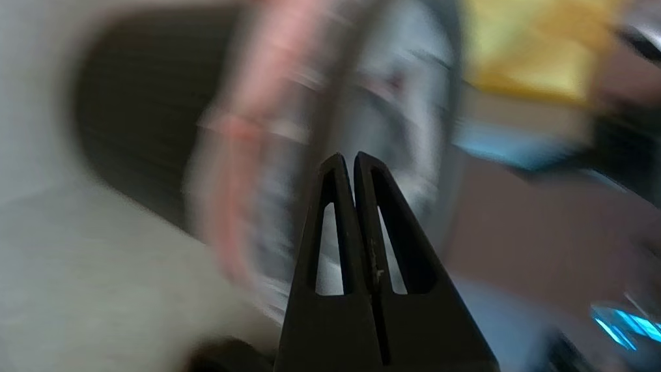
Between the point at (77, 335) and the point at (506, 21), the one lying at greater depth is the point at (506, 21).
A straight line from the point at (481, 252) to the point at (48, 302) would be 122.8 cm long.
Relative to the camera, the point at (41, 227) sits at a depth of 37.5 cm.
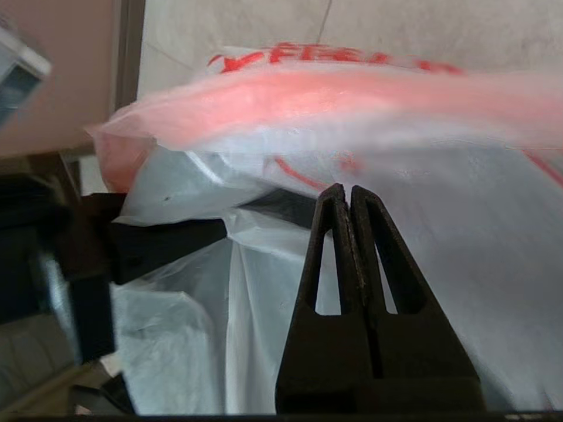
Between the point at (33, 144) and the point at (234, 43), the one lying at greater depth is the point at (33, 144).
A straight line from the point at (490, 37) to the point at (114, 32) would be 52.2 cm long.
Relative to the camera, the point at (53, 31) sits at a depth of 52.8 cm.
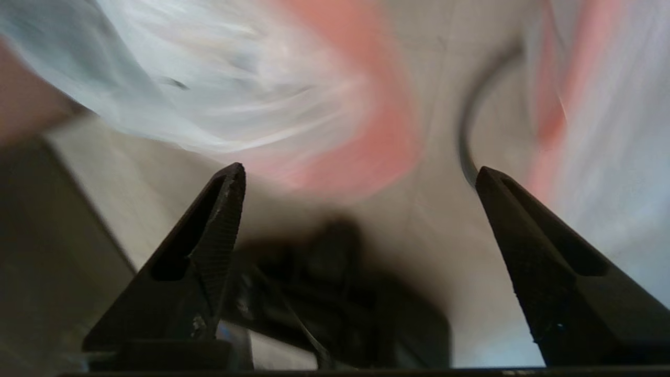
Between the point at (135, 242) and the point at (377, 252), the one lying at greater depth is the point at (135, 242).
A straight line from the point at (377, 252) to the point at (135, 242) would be 63.2 cm long.
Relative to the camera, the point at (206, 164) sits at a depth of 60.7 cm.
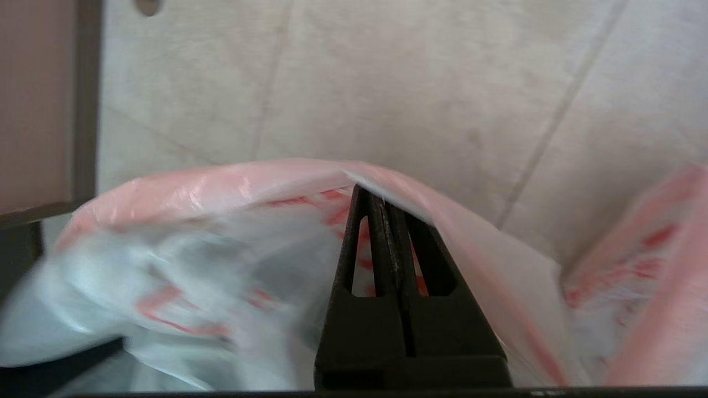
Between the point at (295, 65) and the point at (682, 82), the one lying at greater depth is the point at (295, 65).
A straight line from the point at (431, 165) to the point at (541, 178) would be 10.4 cm long.
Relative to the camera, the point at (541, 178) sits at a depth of 33.3 cm.
